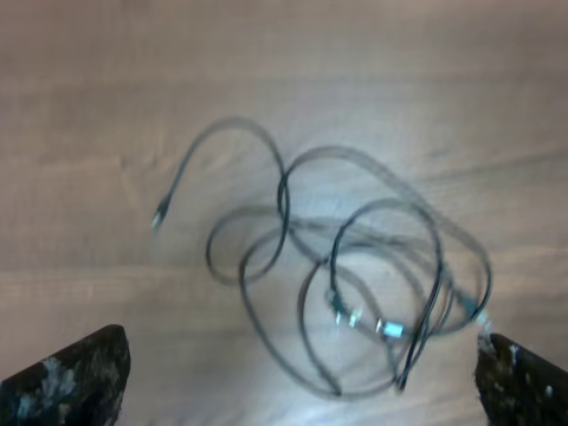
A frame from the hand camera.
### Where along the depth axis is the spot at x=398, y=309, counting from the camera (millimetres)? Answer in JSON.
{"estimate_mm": 430}

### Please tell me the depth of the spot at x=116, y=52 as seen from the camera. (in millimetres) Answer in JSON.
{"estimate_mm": 449}

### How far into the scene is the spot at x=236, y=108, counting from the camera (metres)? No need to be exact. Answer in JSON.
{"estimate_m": 0.45}

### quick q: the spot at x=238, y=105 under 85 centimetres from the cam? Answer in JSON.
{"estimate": true}

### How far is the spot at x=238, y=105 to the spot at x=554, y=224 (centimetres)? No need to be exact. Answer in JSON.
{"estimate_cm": 40}

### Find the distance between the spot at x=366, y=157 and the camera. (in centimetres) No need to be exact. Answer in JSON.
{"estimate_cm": 44}

